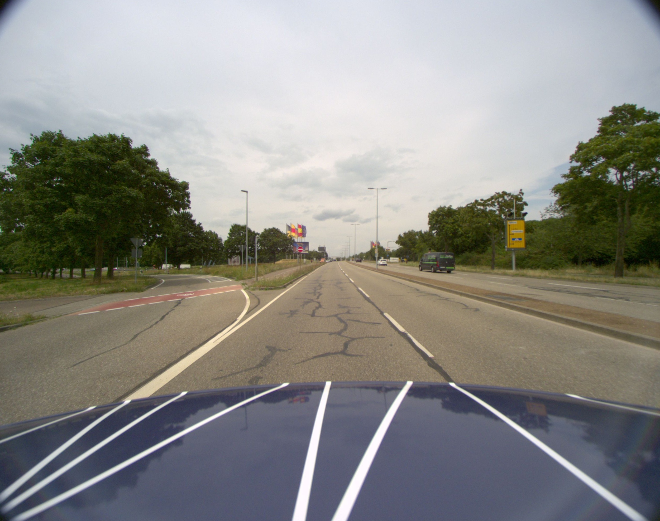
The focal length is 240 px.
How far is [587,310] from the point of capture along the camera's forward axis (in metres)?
7.67

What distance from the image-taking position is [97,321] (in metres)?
7.59

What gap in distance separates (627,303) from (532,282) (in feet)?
31.2

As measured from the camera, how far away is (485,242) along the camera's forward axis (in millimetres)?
47678

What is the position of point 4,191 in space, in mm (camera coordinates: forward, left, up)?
(14453, 19721, 4176)

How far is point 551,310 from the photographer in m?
6.99

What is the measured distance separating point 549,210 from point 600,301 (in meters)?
26.5

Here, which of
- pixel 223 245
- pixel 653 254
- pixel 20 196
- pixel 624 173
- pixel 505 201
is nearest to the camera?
pixel 20 196

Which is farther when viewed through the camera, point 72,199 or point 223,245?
point 223,245

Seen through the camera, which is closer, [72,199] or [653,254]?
[72,199]

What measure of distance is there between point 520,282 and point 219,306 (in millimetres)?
20733

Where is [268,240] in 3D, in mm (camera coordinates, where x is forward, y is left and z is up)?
(78465, 20192, 6597)

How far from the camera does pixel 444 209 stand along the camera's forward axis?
3882 cm

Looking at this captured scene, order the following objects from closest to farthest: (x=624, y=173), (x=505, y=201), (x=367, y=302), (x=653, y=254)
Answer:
(x=367, y=302) → (x=624, y=173) → (x=505, y=201) → (x=653, y=254)

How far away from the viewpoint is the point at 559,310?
759 centimetres

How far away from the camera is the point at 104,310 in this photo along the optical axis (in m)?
9.63

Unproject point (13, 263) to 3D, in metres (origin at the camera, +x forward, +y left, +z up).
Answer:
(77.12, 102.59, -1.04)

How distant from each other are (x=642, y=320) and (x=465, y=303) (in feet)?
13.6

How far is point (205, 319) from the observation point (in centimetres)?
725

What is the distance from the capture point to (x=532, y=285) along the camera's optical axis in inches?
622

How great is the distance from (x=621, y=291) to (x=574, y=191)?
7.21 metres

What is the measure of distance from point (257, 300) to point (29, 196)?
15.3 m

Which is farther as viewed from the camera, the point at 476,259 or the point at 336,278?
the point at 476,259
